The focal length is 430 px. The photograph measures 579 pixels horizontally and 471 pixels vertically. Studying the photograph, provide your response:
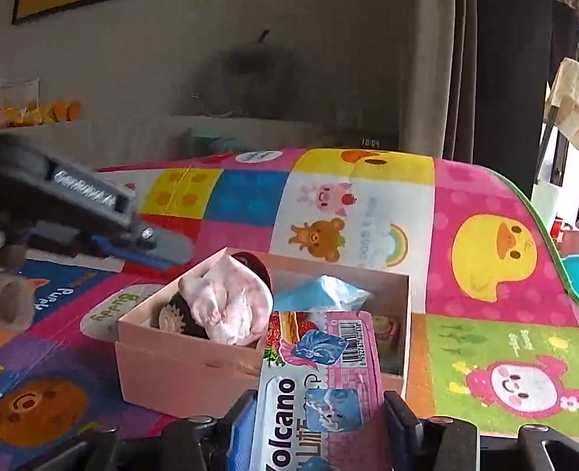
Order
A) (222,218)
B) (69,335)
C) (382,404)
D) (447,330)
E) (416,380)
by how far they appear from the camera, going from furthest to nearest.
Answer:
(222,218), (447,330), (69,335), (416,380), (382,404)

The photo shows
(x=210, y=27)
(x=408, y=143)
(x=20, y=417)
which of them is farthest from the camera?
(x=210, y=27)

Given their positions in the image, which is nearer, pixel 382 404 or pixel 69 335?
pixel 382 404

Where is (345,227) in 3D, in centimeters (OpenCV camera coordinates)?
(7.1, -1.1, 54.7)

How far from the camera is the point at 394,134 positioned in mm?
1146

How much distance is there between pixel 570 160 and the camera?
3.143m

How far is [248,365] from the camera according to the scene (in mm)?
254

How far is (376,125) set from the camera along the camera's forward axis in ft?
4.408

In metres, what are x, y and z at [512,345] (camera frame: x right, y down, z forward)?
(0.237, 0.112, 0.408)

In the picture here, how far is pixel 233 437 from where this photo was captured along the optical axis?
9.3cm

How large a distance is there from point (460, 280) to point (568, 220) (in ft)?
11.092

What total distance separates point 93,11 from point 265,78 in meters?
0.855

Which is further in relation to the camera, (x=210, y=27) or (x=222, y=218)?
(x=210, y=27)

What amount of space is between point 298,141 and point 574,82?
973 millimetres

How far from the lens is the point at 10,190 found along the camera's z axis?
155mm

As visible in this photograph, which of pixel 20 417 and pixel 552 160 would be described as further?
pixel 552 160

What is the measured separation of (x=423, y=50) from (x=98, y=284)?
30.33 inches

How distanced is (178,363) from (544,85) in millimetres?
1126

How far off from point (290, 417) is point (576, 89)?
1.553m

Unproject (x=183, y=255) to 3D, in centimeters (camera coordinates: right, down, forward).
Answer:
(-6.0, 1.0, 24.2)

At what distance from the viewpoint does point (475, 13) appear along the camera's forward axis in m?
0.820

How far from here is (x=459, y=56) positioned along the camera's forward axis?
0.831 metres

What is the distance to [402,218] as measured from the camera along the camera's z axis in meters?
0.542
